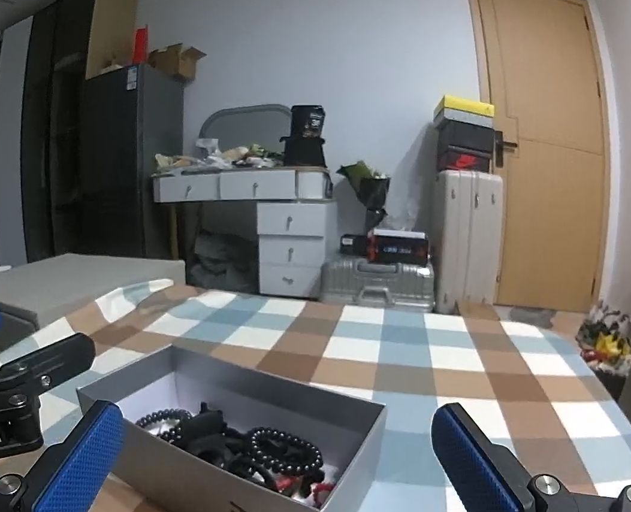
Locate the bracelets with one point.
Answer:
[283,448]

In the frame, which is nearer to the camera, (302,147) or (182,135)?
(302,147)

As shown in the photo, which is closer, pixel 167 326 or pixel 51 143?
pixel 167 326

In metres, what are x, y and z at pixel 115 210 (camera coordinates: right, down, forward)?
(-1.155, -0.294, 1.932)

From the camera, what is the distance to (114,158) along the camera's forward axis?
1.868m

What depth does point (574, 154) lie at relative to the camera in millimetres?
1804

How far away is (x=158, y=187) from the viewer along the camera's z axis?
1920 millimetres

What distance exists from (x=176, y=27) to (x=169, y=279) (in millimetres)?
2384

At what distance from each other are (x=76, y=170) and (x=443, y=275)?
231.8 cm

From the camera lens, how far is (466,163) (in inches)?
64.06

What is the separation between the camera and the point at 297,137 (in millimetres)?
1756

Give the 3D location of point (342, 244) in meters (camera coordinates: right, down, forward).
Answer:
(0.120, -0.053, 1.636)

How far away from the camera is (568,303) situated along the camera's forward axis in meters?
1.954

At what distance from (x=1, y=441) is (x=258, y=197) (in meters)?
1.718

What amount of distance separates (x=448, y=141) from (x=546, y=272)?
3.475 feet

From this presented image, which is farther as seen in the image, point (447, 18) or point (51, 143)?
point (51, 143)

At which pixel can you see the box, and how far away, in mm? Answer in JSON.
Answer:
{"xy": [271, 499], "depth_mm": 132}

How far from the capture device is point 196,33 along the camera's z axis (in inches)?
84.27

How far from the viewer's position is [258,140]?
6.949 ft
